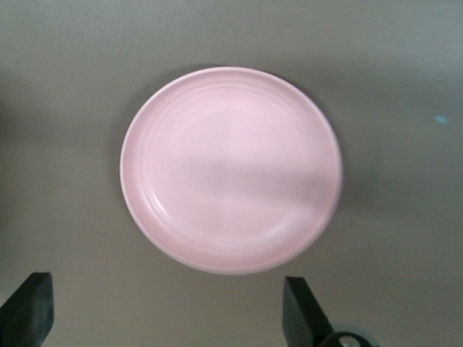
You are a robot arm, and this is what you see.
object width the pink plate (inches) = 8.0
